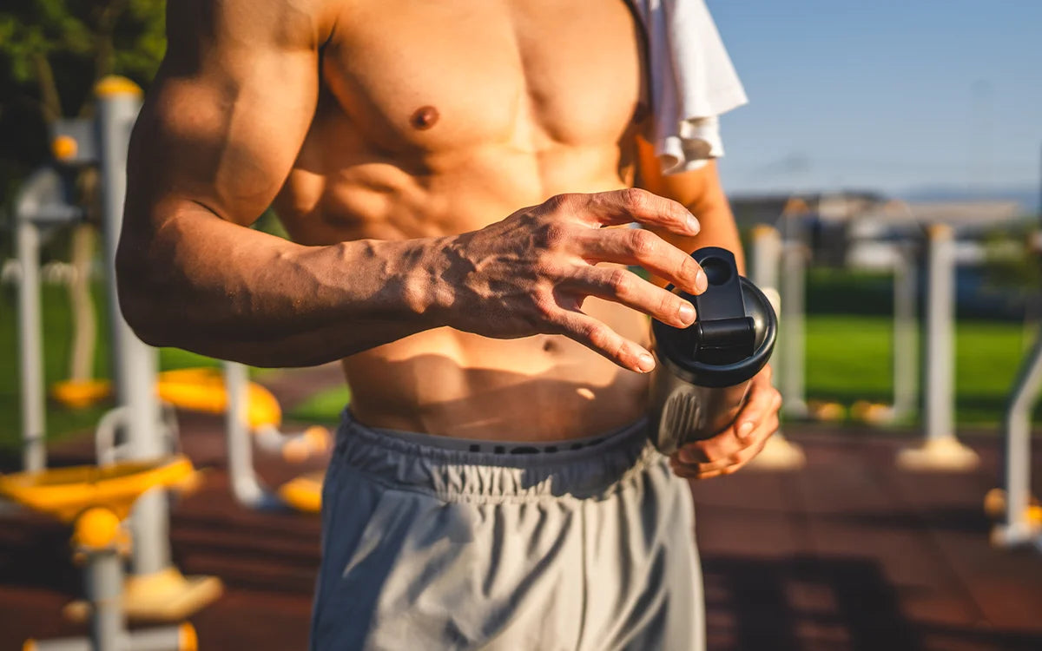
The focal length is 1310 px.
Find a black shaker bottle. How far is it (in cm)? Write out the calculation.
Location: (708, 355)
Edge pixels: (669, 453), (734, 255)
Apparent size = sqrt((734 - 669)**2 + (453 - 255)**2) = 208 px
Actual size ~ 18.0 cm
Distance = focal length * actual size / apparent size = 1310 * 18.0 / 208 = 113.4 cm
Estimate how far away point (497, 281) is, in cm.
103.4
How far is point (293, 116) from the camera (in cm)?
120.7
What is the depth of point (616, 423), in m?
1.372
